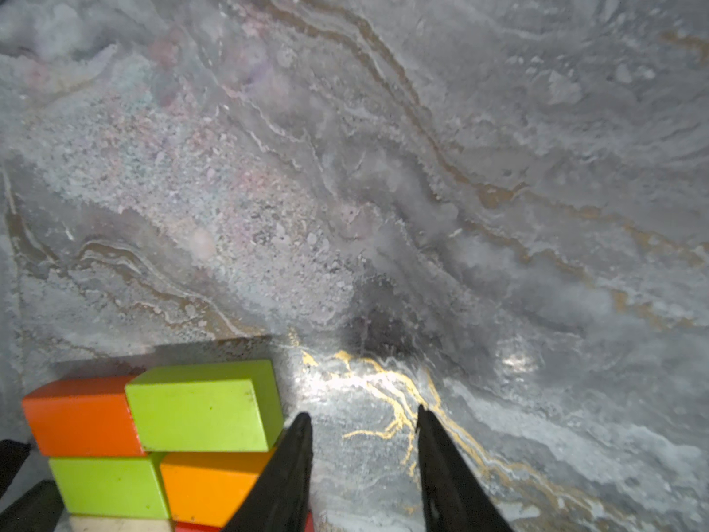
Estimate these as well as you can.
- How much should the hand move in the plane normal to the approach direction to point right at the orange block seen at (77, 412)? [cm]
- It's 12.7 centimetres left and 2.6 centimetres down in the gripper's frame.
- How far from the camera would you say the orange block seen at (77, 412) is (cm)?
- Maybe 13.0 centimetres.
